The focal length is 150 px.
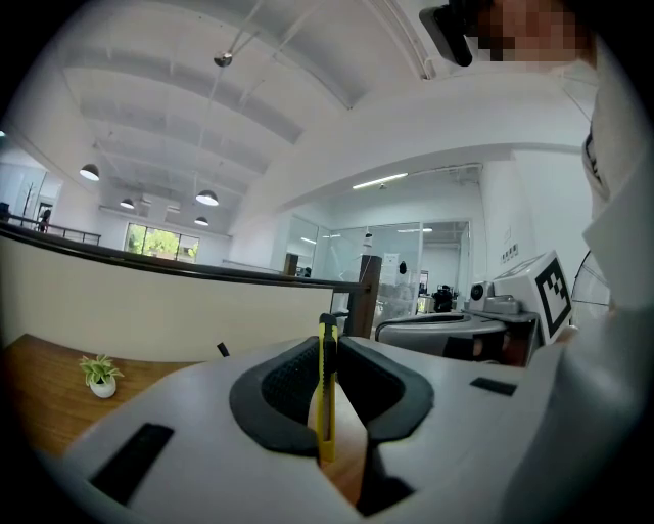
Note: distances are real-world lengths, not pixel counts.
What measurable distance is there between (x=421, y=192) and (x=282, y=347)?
368.6 cm

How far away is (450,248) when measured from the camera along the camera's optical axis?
4.145 m

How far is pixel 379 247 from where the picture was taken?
336.0 centimetres

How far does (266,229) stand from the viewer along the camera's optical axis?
347.9 centimetres

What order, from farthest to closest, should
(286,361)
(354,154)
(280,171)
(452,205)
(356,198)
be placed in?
(356,198) > (280,171) > (452,205) > (354,154) > (286,361)

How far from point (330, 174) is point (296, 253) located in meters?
2.352

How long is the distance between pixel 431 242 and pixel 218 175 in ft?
22.727

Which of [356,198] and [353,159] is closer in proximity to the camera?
[353,159]

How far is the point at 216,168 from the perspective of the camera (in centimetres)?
331.4

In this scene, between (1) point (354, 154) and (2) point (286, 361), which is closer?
(2) point (286, 361)

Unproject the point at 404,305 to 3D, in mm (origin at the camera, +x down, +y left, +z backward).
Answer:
(880, -1526, -2822)

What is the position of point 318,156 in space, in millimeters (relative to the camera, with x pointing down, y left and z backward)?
(-1633, 140, -2119)

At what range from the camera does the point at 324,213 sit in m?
4.223

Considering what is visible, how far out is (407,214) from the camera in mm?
2986

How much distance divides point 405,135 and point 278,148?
2.933 metres

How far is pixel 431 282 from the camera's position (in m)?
4.564

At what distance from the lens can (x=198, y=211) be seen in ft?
14.482
